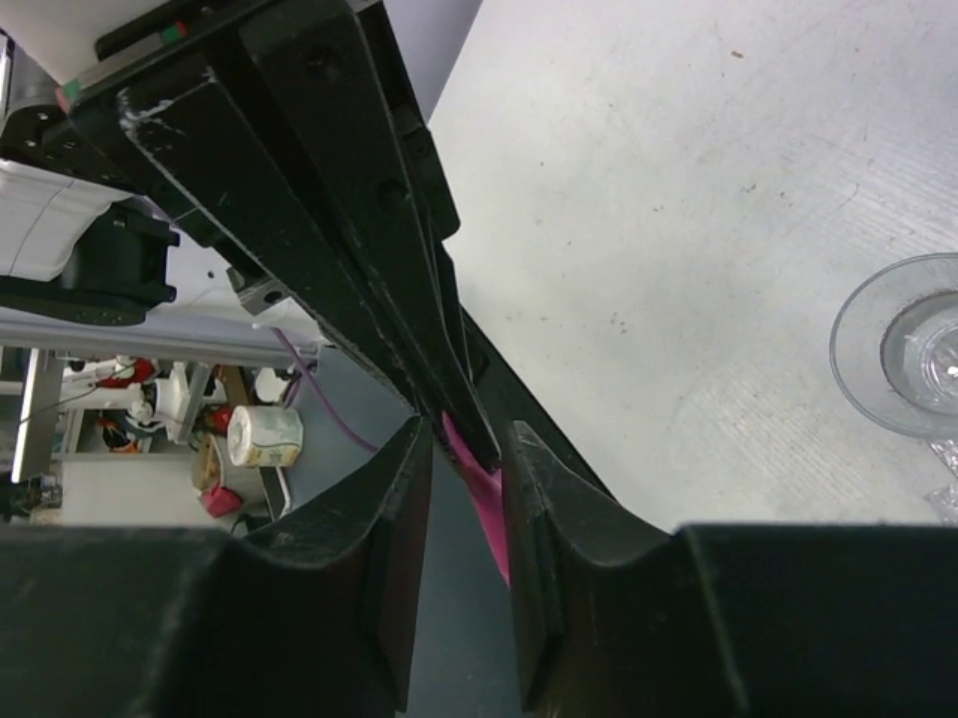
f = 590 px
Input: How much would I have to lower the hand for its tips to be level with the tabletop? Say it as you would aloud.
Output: Thirty-four centimetres.
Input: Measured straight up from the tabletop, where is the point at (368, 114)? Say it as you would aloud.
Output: Thirty-seven centimetres.
